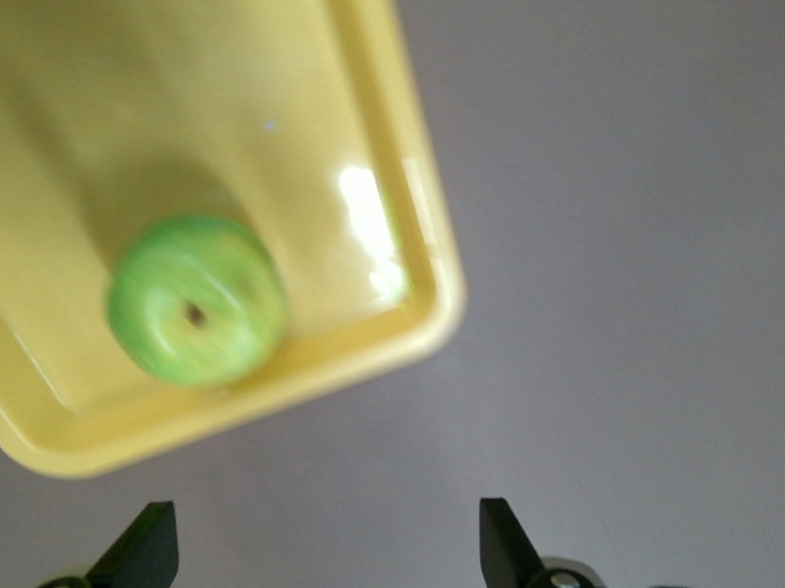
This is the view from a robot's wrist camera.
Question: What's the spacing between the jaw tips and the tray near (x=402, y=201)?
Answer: 16.3 cm

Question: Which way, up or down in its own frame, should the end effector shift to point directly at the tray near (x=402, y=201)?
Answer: Up

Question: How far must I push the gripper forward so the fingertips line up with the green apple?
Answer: 6.0 cm

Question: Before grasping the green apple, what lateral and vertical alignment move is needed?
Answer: Left 5.8 cm and up 6.1 cm

